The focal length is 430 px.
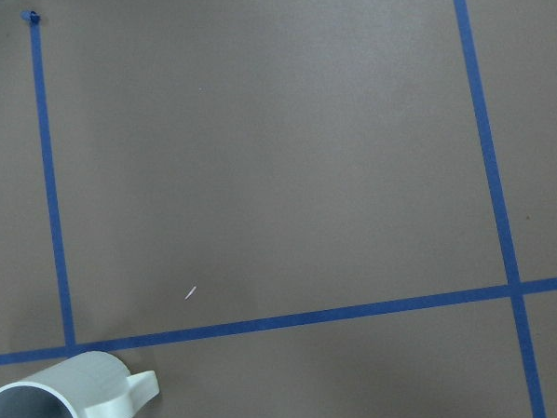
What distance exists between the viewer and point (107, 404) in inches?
11.98

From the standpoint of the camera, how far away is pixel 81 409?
0.982 feet

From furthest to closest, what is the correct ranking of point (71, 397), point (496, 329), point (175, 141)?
point (175, 141) > point (496, 329) > point (71, 397)

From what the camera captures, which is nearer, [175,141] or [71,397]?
[71,397]

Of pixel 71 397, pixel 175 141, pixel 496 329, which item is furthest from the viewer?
pixel 175 141

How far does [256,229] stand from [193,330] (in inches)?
4.18

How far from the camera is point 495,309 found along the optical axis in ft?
1.18

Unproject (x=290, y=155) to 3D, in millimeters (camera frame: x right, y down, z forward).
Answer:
(10, -48, 385)

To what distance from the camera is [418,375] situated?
1.187 ft

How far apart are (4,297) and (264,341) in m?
0.25

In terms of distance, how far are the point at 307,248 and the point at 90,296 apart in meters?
0.20

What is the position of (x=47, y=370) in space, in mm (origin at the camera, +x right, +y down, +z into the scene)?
(-179, 125, 333)

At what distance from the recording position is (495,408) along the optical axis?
1.161 feet

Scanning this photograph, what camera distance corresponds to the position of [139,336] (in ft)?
1.28

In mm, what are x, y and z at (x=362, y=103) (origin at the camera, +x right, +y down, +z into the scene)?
(74, -93, 381)

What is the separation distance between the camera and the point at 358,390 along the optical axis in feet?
1.20

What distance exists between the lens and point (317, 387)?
0.37 m

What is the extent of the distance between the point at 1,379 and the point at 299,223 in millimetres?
315

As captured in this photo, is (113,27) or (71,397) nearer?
(71,397)

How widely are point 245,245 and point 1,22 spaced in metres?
0.33

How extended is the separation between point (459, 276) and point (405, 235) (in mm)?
56

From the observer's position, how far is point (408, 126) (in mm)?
375
